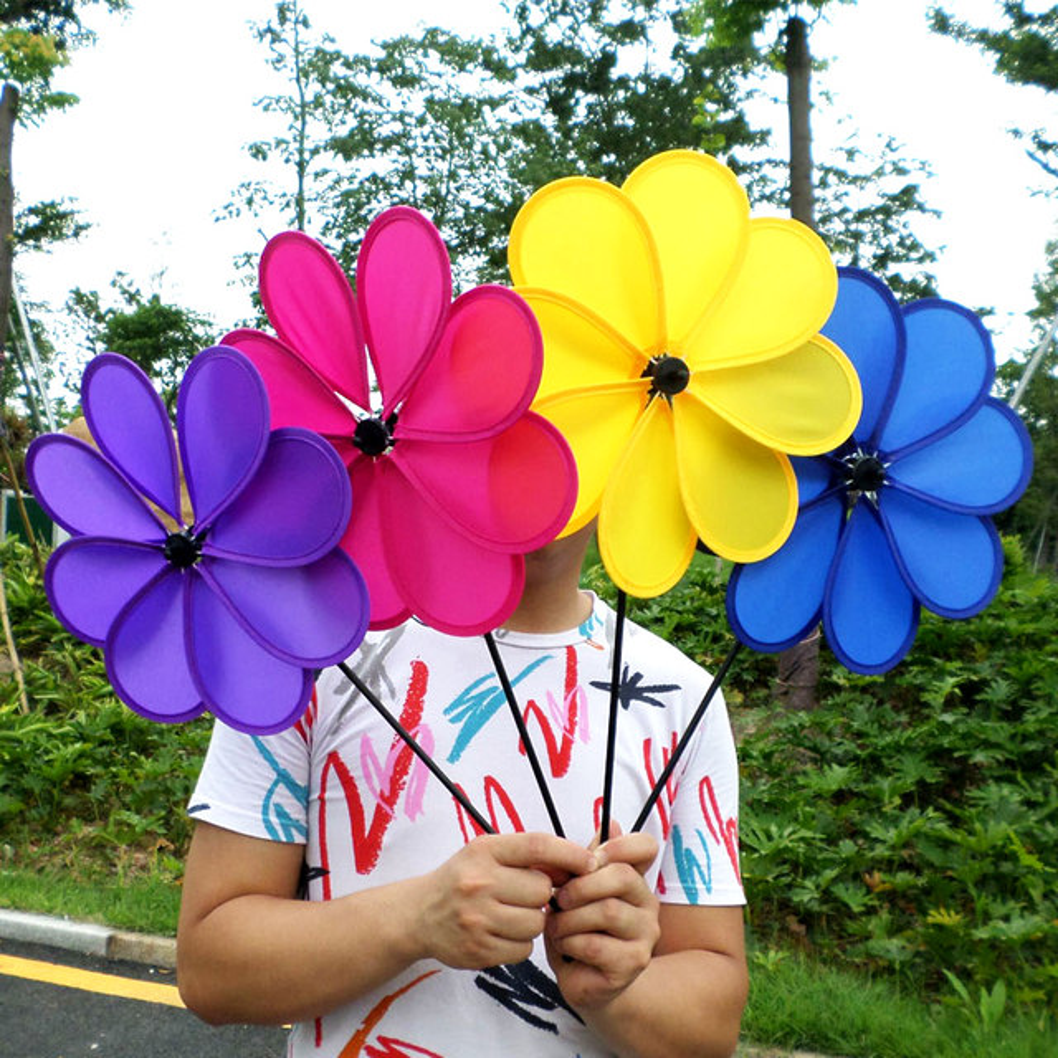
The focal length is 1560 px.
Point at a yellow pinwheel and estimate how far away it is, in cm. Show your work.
Pixel: (681, 359)
Edge pixels: (642, 167), (721, 554)
Apparent size = √((721 − 642)² + (554 − 167)²) = 395 px
Real size ≈ 29.9 cm
Distance = focal length × real size ÷ apparent size = 1560 × 29.9 ÷ 395 = 118.1 cm
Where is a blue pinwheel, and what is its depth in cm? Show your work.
Pixel: (893, 490)
Edge pixels: (837, 655), (959, 308)
Apparent size = √((959 − 837)² + (655 − 308)²) = 368 px
Real size ≈ 29.7 cm
Distance = focal length × real size ÷ apparent size = 1560 × 29.7 ÷ 368 = 125.9 cm
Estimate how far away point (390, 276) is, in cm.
111.6
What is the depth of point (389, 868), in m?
1.191
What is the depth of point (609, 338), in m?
1.161
